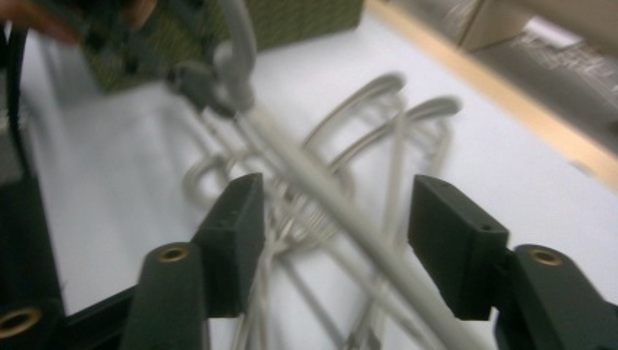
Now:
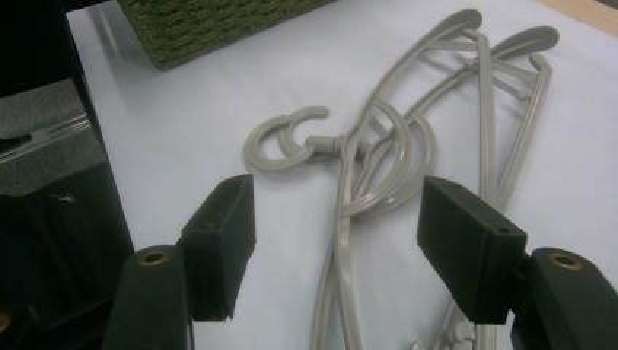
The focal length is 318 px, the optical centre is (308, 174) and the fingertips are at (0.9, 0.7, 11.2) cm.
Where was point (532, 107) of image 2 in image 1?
[435, 164]
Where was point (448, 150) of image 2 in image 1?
[364, 197]
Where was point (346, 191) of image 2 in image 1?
[271, 230]
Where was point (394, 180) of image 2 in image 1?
[316, 221]
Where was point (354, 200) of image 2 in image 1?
[280, 238]
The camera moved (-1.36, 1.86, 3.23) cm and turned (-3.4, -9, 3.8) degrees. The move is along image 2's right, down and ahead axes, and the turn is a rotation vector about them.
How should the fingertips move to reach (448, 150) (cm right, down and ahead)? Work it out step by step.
Same point in image 1: (364, 197)
Lens distortion: small
Corrected for the turn = (364, 197) rotated by (3.4, 9, -3.8) degrees = (418, 173)
Parallax in x = 418 - 448 = -30 px
Pixels from centre = 418 - 308 = 110 px
Depth = (focal length * move right - pixels from centre * move ahead) / parallax = (318 * (-1.36) - 110 * 3.23) / (-30) = (-432.48 - 355.3) / (-30) = -787.78 / (-30) = 26.3 cm
Right of the camera = (x - centre x) * depth / focal length = (448 - 308) * 26.3 / 318 = 11.6 cm
Down from the camera = (y - centre y) * depth / focal length = (150 - 174) * 26.3 / 318 = -2.0 cm
From the fingertips = (right, down, depth) - fingertips = (11.6, -2.0, 26.3) - (0.9, 0.7, 11.2) = (10.7, -2.7, 15.1) cm
Would closing now pinch that exact spot? no
